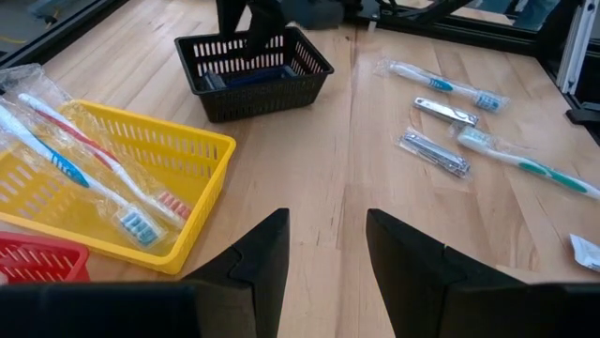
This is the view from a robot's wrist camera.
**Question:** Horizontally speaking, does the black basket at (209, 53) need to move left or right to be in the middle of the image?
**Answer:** Right

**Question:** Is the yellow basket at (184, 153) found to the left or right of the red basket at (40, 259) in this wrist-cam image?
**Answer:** Right

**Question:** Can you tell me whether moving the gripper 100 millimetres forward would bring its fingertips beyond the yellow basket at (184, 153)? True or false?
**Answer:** False

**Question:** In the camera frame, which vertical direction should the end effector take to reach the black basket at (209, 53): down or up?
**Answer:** Up

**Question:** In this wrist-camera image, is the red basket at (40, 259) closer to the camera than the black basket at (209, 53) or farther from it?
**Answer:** Closer

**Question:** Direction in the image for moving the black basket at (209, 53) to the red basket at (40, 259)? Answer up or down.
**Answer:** Down

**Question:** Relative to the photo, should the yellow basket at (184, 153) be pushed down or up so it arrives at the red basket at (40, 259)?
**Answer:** Down

